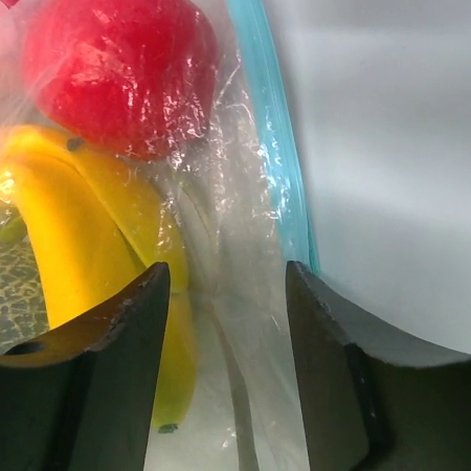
What forward advance puts the fingertips level with the strip at (286,178)? Roughly is fine. Don't use digits.
Answer: Twenty-seven millimetres
how far sideways is the strip at (286,178) from the tool tip
Roughly is fine. Don't use digits.
Answer: Right twenty-three millimetres
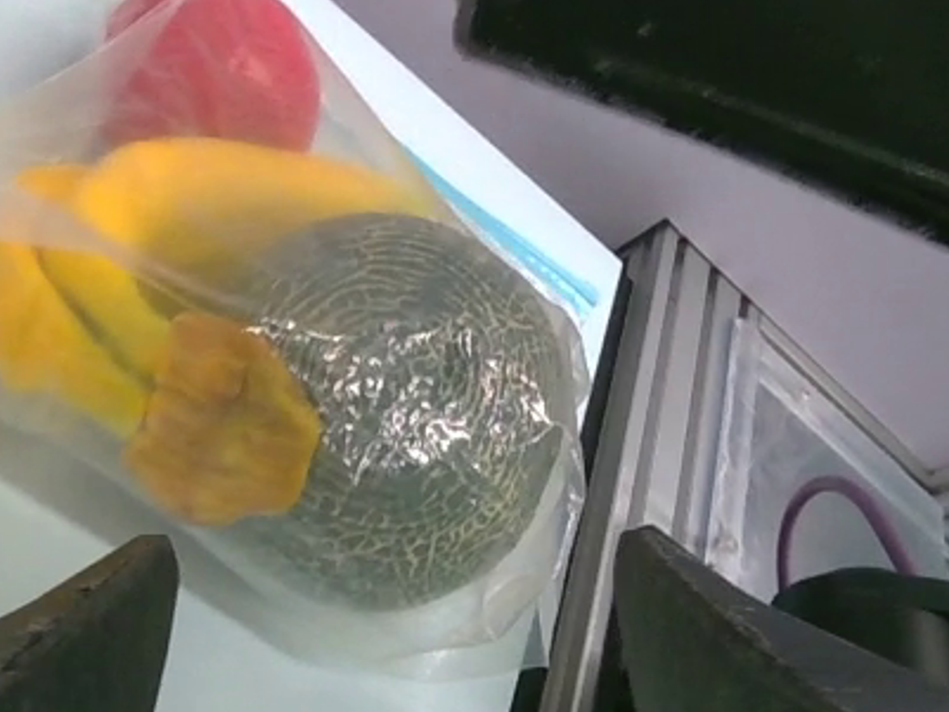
What forward advance puts the fingertips level with the red round fruit at (218,50)? Roughly is fine. Don't use digits.
Answer: One hundred ninety-four millimetres
how far sideways is the red round fruit at (218,50) from the tool tip
Roughly is fine. Don't use digits.
Answer: Left fifty-four millimetres
